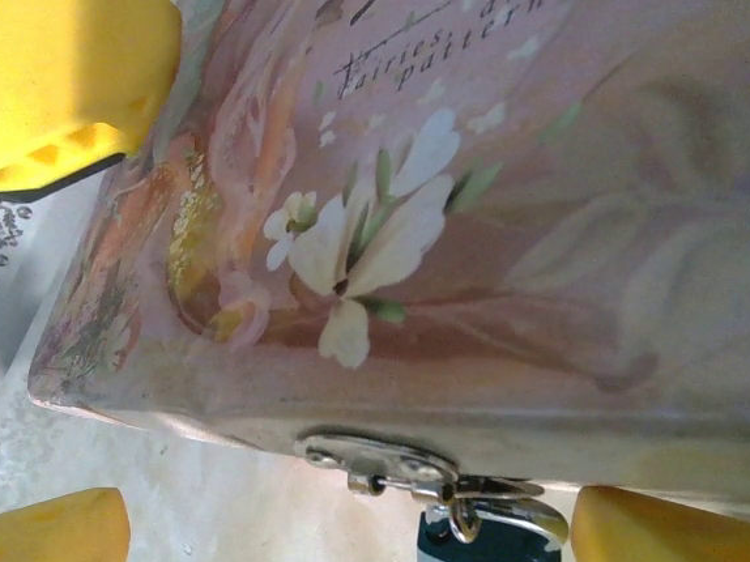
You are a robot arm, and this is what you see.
how far from the tiny bluish-silver metal padlock at 491,546 are the gripper tips right now
(in m) Round it. Leave out the unit.
0.03

how far to strafe and how far to raise or lower to aim at the silver hasp at 380,464
(in m) Round it. Leave out the unit. Positive means right and down.
0.00, -0.03

Work out how far the silver hasp at 380,464 is from the camera's viewpoint. (in m) Round it. Leave out the unit.
0.06

